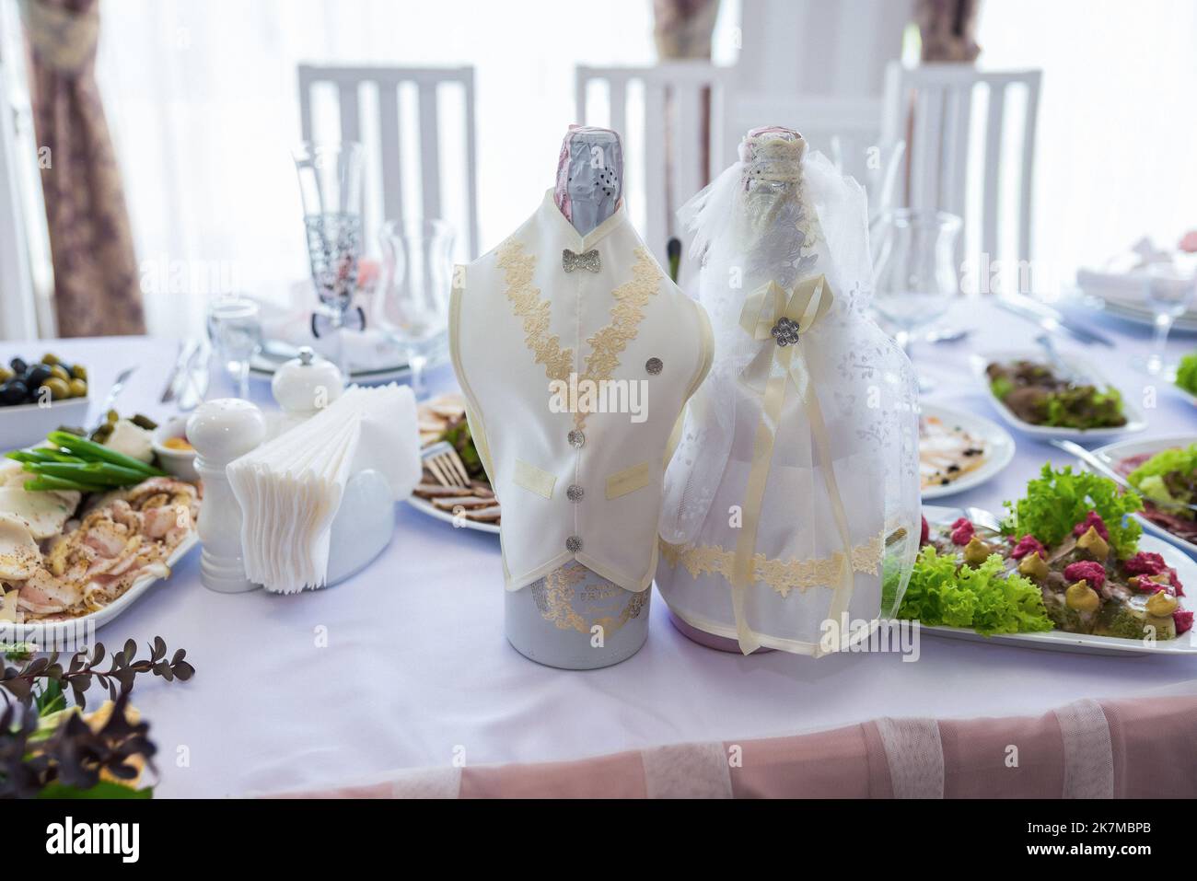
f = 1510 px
Question: How far does the folded paper napkin near (319,481) sit from the white napkin holder near (355,499) in meters? No need to be exact.
Answer: 0.07 meters.

Question: What's the 3D distance the stemmed glass near (331,230) to the cream satin ribbon bow near (774,390) in meters? No need to be exact.
Answer: 0.49 meters.

Question: From this vantage point, how far off is the folded paper napkin near (319,481) in meters? No need to be exact.
Answer: 0.92 meters.

Question: Which one is closer to the lens, the stemmed glass near (331,230) or the spot at pixel (744,474), in this image?
Answer: The spot at pixel (744,474).

Question: Depth-wise, which is further back, the spot at pixel (777,220) or the spot at pixel (364,488)?
Answer: The spot at pixel (364,488).

Question: Can you tell how far the white napkin holder is from the camera in meters? No need to be exact.
Answer: 0.98 meters.

Question: please estimate depth for the pepper grinder near (220,505)
Use meters. No need to be exact.
Answer: 0.96 meters.

